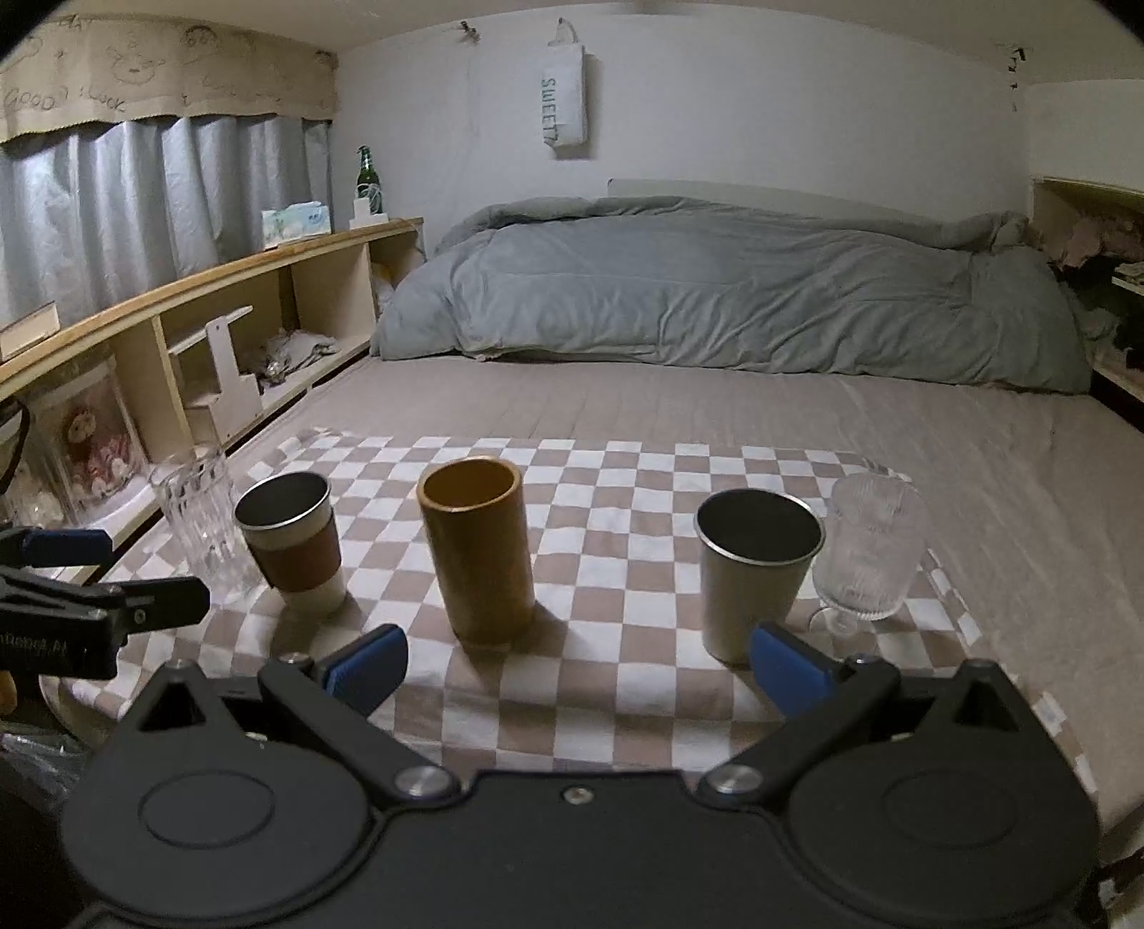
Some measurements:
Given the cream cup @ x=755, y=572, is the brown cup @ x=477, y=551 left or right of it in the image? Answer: left
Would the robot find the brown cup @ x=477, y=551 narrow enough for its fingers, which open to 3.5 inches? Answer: yep
